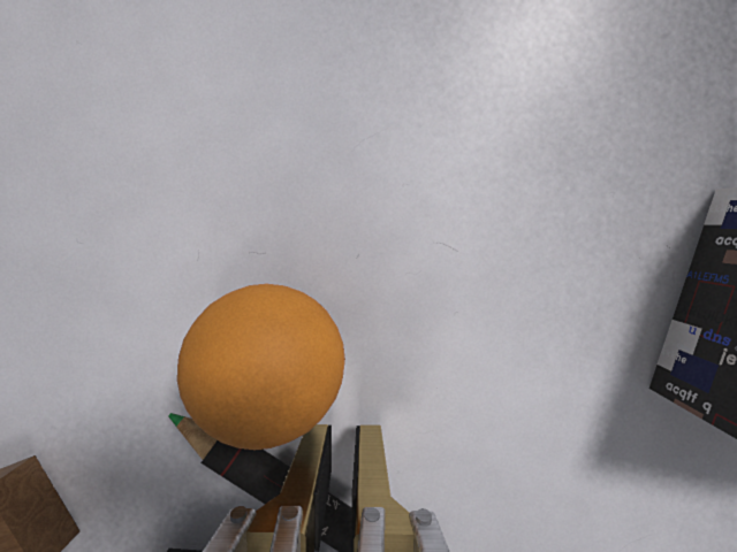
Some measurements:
Prompt: Tell me the distance from the viewpoint to the ball at <260, 366>. (Unit: cm) Return JSON.
Response: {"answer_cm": 9.7}

Prompt: Any idea how far the marker at <261, 477> is from the ball at <260, 366> (cm)? Return JSON.
Response: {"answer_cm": 7.8}

Prompt: What's the depth to the marker at <261, 477> (cm)? Return JSON.
Response: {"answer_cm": 14.5}

Prompt: what's the real distance the point at <568, 31> to the point at <471, 82>
(Unit: cm) Return JSON.
Response: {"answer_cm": 4.1}

Prompt: Give me the range from the camera to the point at <202, 85>. (Unit: cm) Return JSON.
Response: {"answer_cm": 13.7}

Prompt: What's the depth of the point at <435, 89> in this frame (cm)? Return JSON.
Response: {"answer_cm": 13.7}

